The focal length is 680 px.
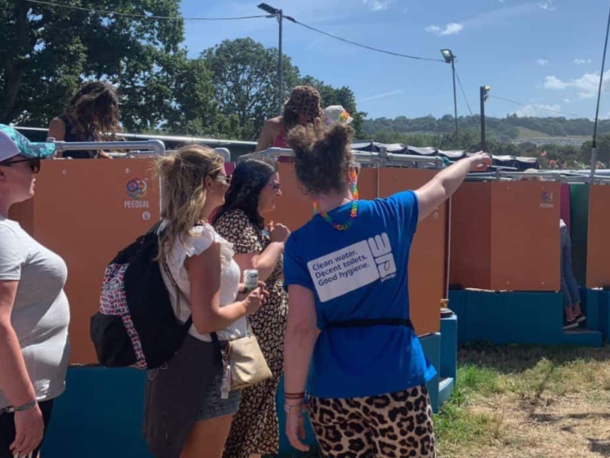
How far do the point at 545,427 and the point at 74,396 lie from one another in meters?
3.59

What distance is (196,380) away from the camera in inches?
103

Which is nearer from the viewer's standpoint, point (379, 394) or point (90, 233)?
point (379, 394)

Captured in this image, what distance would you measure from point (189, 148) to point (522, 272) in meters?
5.88

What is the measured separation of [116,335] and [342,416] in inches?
35.5

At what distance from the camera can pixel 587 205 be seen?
8.30 meters

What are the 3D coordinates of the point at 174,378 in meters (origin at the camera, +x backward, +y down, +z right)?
(-2.59, 0.57, -0.50)

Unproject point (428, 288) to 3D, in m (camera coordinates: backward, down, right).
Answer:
(-5.03, 0.44, 0.91)

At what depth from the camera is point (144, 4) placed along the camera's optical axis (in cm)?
2974

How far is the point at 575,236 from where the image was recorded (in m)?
8.62

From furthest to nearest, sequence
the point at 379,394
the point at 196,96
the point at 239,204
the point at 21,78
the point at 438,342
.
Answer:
the point at 196,96, the point at 21,78, the point at 438,342, the point at 239,204, the point at 379,394

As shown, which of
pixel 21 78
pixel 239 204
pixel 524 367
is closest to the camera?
pixel 239 204

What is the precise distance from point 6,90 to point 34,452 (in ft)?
78.4

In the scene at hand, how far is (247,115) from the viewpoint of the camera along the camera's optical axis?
58.6 metres

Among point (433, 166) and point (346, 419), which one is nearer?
point (346, 419)

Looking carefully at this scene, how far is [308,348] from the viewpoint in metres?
2.49

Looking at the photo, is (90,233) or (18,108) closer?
(90,233)

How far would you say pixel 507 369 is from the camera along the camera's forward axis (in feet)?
22.9

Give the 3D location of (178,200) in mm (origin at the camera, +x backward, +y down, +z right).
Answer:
(-2644, -110, -493)

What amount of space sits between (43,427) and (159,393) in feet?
1.43

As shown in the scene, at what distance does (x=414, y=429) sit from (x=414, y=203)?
2.76 feet

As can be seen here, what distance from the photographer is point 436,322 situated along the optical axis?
5177 mm

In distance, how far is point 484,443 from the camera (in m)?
5.02
